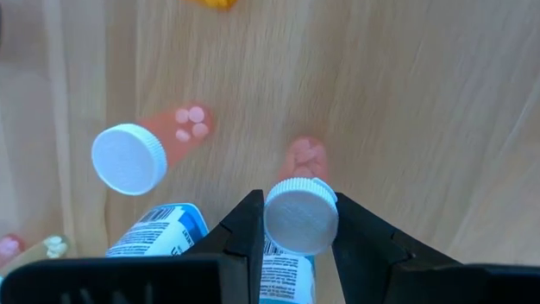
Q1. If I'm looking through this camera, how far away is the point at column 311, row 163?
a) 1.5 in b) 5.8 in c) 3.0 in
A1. b) 5.8 in

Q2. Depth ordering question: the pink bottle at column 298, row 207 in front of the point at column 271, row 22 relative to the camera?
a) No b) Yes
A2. b) Yes

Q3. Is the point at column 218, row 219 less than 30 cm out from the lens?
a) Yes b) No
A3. a) Yes

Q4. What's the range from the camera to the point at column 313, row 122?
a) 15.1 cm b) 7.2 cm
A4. a) 15.1 cm

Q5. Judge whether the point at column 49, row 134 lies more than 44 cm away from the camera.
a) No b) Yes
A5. a) No

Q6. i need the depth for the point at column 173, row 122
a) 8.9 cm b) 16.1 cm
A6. b) 16.1 cm

